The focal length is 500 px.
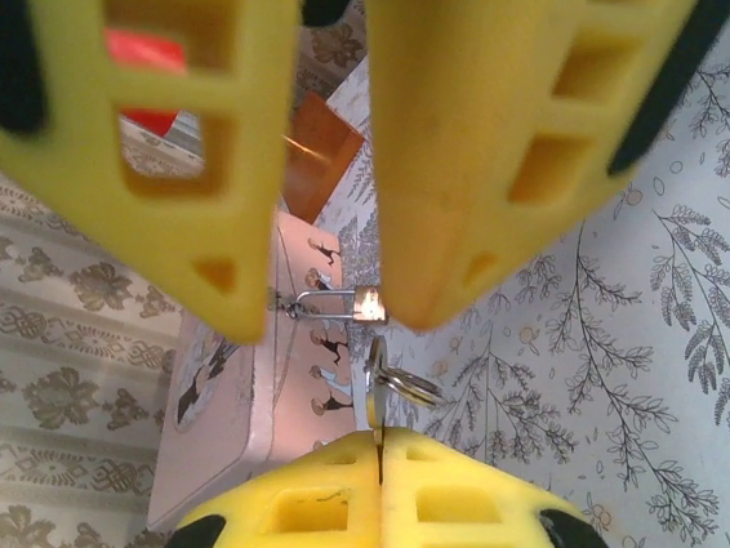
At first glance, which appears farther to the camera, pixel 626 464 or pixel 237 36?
pixel 626 464

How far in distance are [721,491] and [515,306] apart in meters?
0.13

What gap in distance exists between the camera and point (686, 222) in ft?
0.73

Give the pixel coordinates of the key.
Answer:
(375, 383)

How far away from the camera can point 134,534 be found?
1.731 feet

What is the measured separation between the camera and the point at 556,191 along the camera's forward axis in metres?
0.06

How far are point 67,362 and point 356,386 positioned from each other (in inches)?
14.51

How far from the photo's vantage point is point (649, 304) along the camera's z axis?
0.22 metres

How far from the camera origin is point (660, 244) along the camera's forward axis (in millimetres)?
230

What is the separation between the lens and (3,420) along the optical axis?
50.4cm

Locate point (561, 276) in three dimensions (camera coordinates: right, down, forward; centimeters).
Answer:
(10.6, 0.1, 26.9)

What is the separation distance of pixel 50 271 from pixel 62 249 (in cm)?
3.3

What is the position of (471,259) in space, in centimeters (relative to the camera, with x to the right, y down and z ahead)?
(1.4, -0.2, 6.6)

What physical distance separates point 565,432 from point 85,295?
570 millimetres

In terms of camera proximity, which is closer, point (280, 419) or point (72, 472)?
point (280, 419)

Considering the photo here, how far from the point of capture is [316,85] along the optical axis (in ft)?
2.37

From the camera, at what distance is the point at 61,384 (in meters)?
0.55

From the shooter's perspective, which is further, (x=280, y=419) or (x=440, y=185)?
(x=280, y=419)
